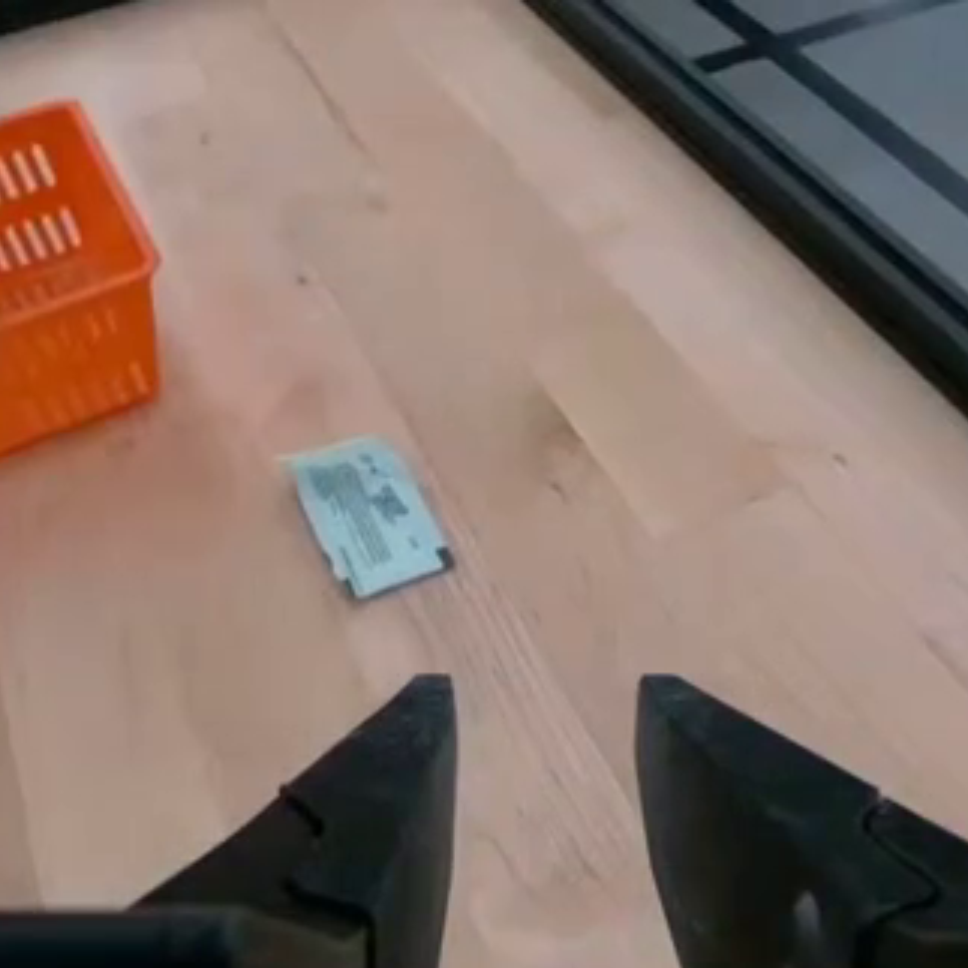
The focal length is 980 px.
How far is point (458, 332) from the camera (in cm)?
34.6
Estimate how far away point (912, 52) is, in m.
2.015
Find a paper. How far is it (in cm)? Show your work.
Location: (359, 491)
Edge pixels: (316, 539), (416, 489)
Apparent size = sqrt((416 - 316)^2 + (539 - 489)^2) = 112 px
Actual size: about 3.4 cm
Distance = focal length * actual size / apparent size = 980 * 3.4 / 112 = 29.8 cm
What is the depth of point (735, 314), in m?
0.343
